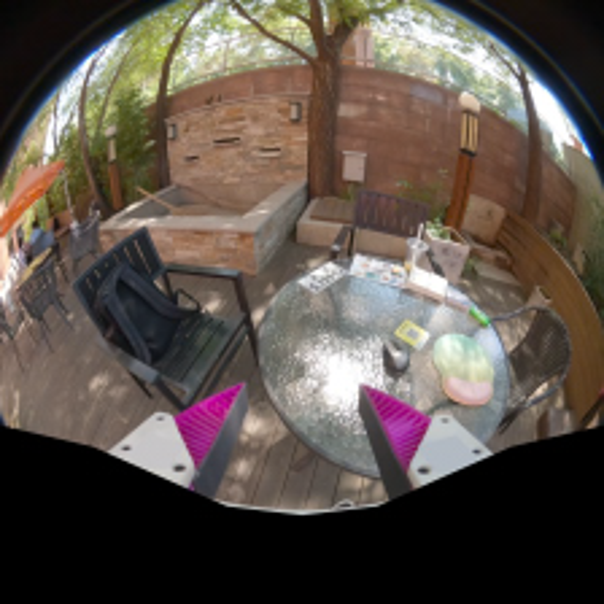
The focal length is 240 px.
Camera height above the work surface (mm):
469
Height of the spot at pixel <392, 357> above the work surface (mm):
26
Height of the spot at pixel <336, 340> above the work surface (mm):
0
